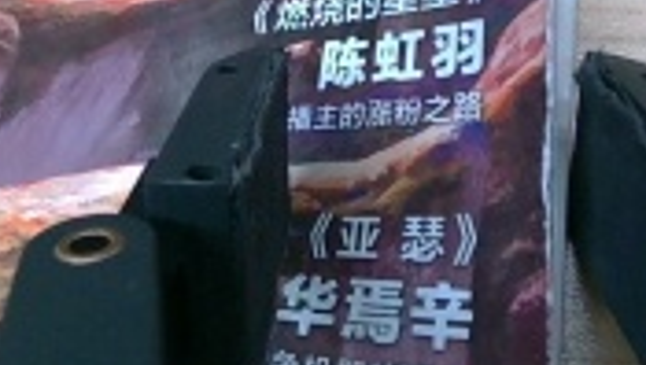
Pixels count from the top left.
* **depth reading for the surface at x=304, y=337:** 9 centimetres
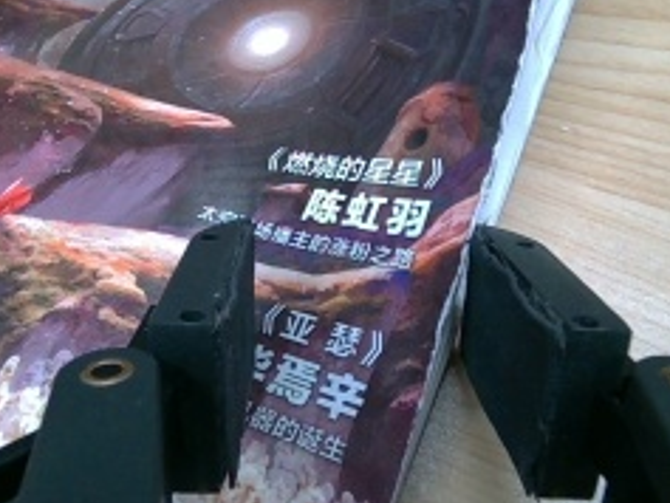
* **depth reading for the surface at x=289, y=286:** 10 centimetres
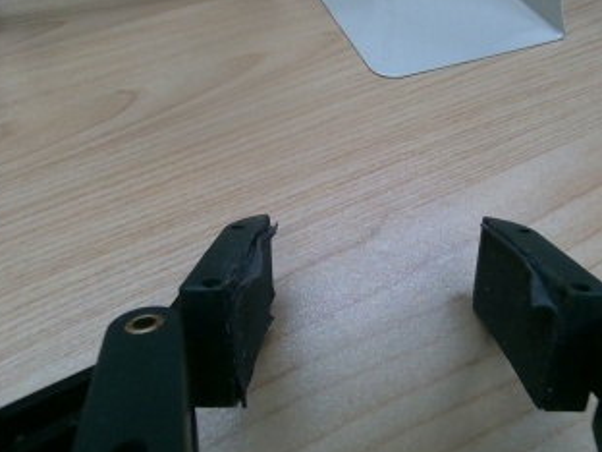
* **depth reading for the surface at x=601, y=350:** 6 centimetres
